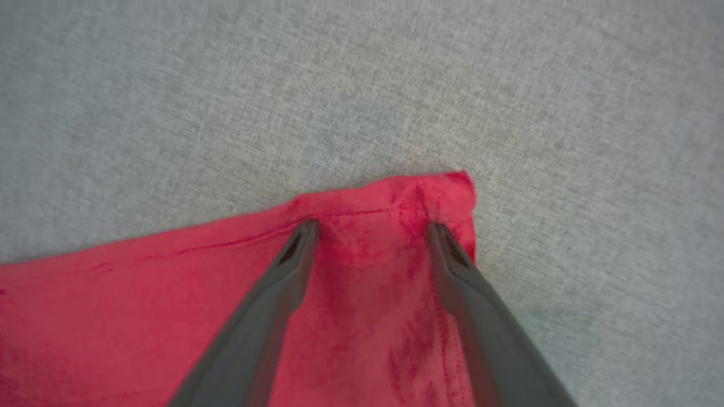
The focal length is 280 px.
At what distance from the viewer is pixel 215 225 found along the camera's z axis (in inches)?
4.03

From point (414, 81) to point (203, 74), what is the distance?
73 millimetres

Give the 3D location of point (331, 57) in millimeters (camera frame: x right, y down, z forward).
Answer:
(-10, -49, 93)

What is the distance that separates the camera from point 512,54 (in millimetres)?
91

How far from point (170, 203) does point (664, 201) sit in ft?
0.590

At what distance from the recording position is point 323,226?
100 millimetres

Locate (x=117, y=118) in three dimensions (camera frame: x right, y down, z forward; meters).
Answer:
(-0.090, -0.031, 0.099)

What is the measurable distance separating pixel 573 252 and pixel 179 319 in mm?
151

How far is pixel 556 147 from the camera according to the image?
0.094m

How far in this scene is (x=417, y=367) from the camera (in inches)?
4.15

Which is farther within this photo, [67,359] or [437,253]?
[67,359]

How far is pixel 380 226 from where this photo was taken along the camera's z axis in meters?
0.098

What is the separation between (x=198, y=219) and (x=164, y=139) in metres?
0.031

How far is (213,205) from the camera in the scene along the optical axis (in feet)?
0.332

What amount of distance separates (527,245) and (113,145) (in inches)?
6.14

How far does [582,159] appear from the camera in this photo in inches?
3.69

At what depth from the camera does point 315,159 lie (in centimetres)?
9.7

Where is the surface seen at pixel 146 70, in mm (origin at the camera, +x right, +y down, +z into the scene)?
(-77, -47, 96)

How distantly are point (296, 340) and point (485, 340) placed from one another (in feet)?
0.244

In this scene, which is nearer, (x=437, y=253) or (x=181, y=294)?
(x=437, y=253)
